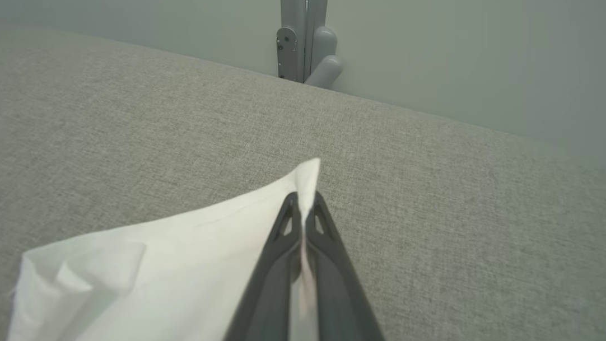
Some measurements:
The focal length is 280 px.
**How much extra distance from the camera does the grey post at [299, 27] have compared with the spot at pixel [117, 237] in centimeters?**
33.8 centimetres

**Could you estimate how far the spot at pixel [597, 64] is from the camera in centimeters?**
37.1 centimetres

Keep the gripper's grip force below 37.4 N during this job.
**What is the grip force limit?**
The grip force must stay below 37.4 N.

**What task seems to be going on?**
Picking up or folding a cloth

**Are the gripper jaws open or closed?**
The jaws are closed, or nearly so, with a bit of fabric pinched between them.

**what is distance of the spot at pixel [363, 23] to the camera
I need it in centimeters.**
43.2 centimetres

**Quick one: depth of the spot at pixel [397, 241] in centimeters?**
13.9 centimetres

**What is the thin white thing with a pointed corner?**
It looks like a piece of white cloth.

